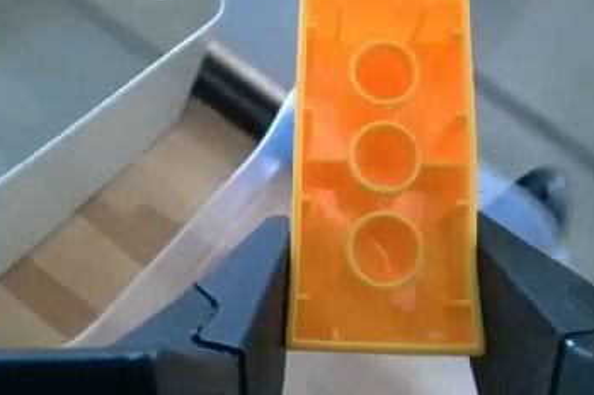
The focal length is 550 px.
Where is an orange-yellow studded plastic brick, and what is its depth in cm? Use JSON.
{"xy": [383, 297], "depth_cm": 8.9}
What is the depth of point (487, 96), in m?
1.833
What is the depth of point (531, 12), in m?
2.225
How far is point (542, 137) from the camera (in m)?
1.805
